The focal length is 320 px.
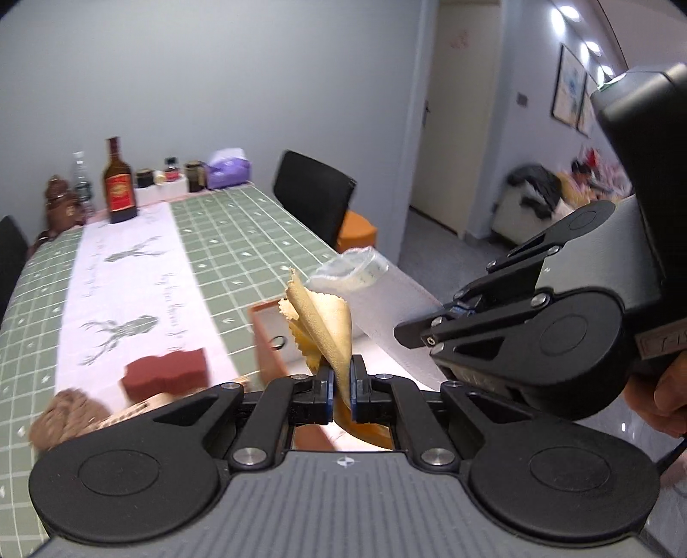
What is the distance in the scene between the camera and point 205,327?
1.535 feet

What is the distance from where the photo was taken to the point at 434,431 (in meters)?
0.070

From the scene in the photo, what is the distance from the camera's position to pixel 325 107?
113.4 cm

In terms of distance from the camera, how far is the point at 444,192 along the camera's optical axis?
259.4cm

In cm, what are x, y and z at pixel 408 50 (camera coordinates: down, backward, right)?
(-108.9, -116.2, 28.8)

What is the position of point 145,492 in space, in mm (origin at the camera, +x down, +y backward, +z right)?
(38, -42, -37)

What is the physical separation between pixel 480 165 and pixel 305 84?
1.677m

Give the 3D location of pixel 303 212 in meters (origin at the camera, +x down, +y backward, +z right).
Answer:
(-0.208, -0.876, -0.117)

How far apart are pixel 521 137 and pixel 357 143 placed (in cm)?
170.7

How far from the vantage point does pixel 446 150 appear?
95.92 inches

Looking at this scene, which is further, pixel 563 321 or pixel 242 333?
pixel 242 333

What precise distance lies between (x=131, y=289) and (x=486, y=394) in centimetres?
63.0

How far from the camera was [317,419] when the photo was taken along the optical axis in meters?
0.103

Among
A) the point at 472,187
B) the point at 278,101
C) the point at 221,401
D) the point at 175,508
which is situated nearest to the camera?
the point at 175,508

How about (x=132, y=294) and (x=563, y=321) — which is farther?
(x=132, y=294)

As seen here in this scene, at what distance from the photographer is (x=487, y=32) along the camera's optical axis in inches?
66.14

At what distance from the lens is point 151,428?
0.062 m

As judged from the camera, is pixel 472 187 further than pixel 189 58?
Yes

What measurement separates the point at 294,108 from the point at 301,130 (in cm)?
9.6

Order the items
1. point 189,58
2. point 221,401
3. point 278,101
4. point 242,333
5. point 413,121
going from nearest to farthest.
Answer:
point 221,401 < point 242,333 < point 189,58 < point 278,101 < point 413,121

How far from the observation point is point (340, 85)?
110.8cm

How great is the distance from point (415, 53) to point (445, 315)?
153.5cm

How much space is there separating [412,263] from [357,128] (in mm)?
1111
